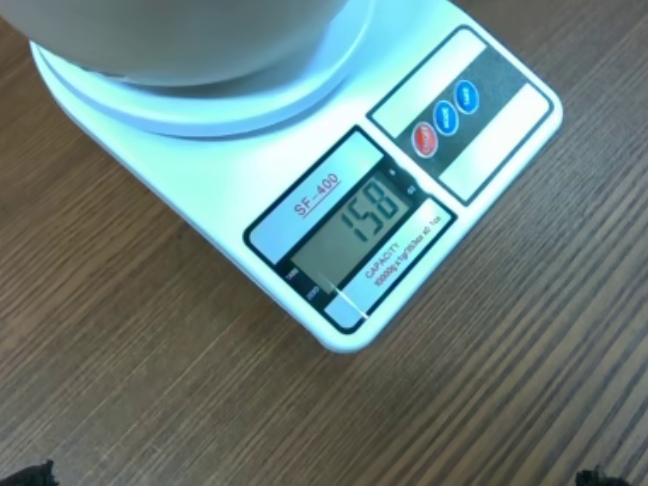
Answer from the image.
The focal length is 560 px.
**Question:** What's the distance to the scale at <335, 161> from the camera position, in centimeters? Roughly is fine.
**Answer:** Approximately 22 centimeters.

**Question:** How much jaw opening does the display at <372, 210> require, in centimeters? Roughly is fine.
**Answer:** It measures about 2 centimeters.

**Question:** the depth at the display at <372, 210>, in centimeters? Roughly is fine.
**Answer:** Somewhere near 22 centimeters.

